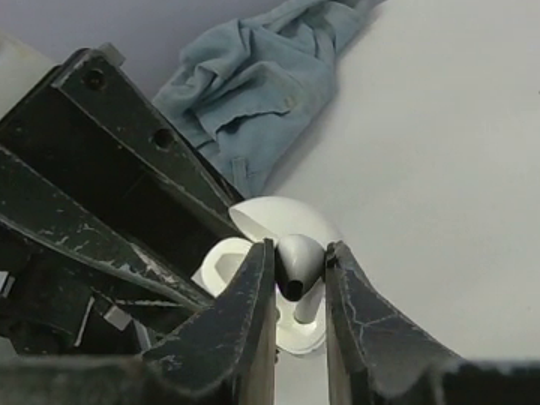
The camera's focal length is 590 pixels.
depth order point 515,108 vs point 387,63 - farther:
point 387,63
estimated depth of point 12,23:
0.65 m
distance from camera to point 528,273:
0.48 m
